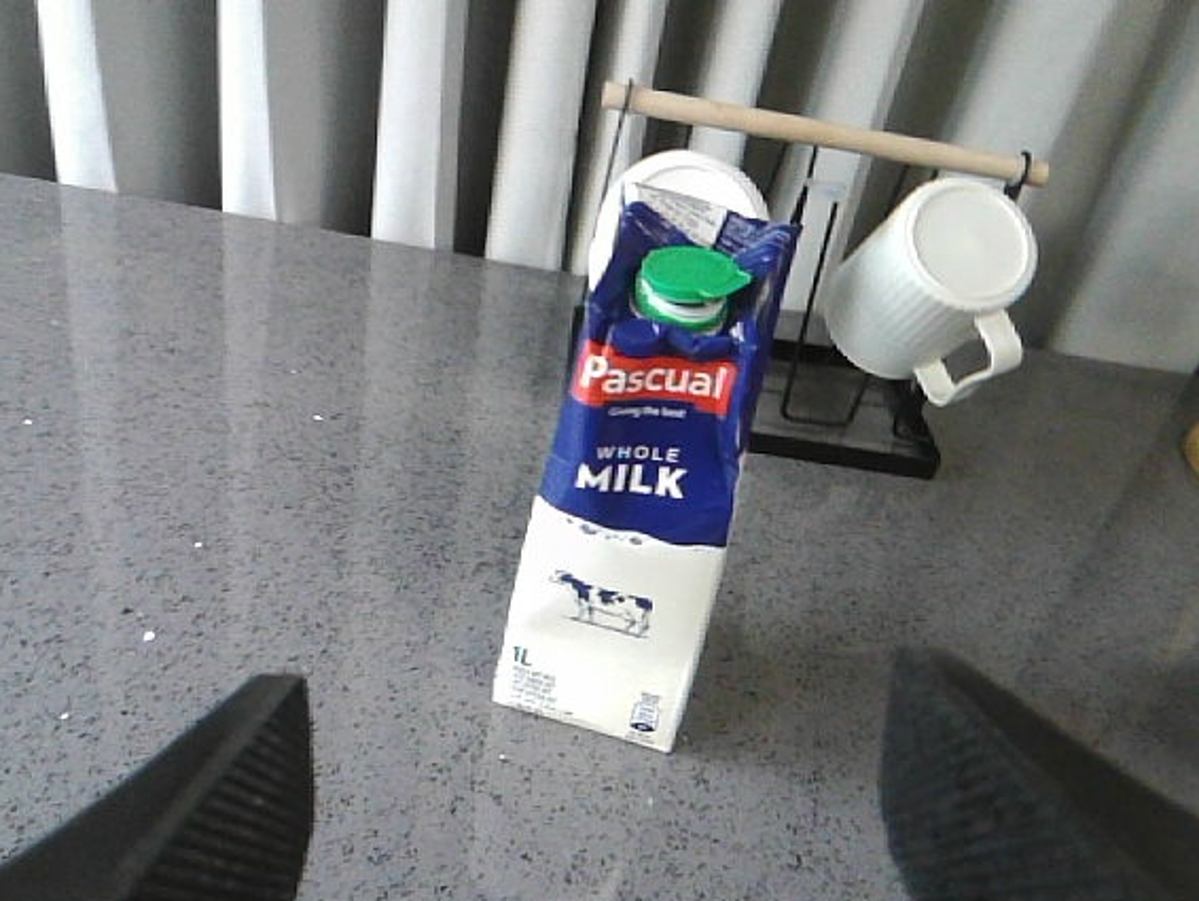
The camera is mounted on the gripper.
Poking the cup so it drifts away from the cream handle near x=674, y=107: right or left side, as the camera sees it?
a. right b. left
=> b.
Compared with the cup, does the cream handle have more room between it and the photo's bottom edge?
a. no b. yes
=> b.
As the camera sees it, on which side, right or left, is the cup free to be touched without a sideways swipe also catching the cream handle?
a. right b. left
=> a.
If the items were listed from top to bottom as they appear in the image, would the cup come after the cream handle?
a. yes b. no
=> a.
